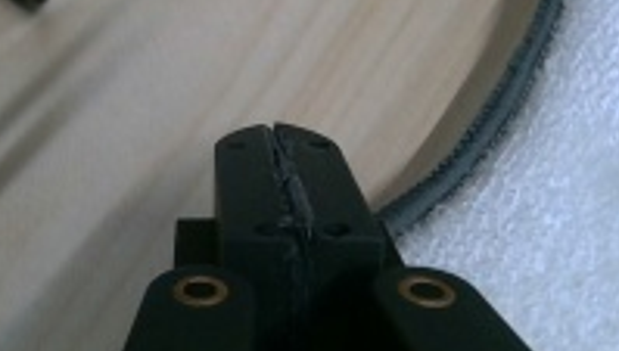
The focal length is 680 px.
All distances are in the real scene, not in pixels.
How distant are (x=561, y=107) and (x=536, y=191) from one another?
21 millimetres

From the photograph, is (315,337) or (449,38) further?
(449,38)

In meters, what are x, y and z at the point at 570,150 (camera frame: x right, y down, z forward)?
(0.051, -0.005, 0.142)

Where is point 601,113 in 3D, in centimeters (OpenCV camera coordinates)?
(5.9, -1.3, 14.7)

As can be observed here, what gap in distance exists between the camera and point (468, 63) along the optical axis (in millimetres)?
145

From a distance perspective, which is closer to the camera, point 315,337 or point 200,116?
point 315,337

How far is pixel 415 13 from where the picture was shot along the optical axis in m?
0.147

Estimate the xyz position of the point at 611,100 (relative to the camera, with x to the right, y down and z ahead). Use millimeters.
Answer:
(61, -16, 149)

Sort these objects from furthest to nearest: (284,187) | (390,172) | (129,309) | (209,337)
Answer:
(390,172)
(129,309)
(284,187)
(209,337)

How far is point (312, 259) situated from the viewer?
7.9 cm

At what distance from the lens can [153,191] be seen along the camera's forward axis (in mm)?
120

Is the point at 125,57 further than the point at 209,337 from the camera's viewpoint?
Yes

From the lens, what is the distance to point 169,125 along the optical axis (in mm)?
125

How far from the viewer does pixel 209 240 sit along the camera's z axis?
0.284 ft

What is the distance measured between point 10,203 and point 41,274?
1.4cm

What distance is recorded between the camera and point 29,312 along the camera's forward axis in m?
0.108

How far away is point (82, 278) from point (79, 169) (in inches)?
0.78

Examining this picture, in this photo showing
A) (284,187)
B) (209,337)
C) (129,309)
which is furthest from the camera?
(129,309)

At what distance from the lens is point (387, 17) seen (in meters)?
0.145

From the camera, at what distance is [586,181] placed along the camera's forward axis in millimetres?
141

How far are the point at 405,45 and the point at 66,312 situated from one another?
0.085 meters

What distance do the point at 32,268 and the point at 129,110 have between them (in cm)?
3.4

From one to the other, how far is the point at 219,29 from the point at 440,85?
46mm
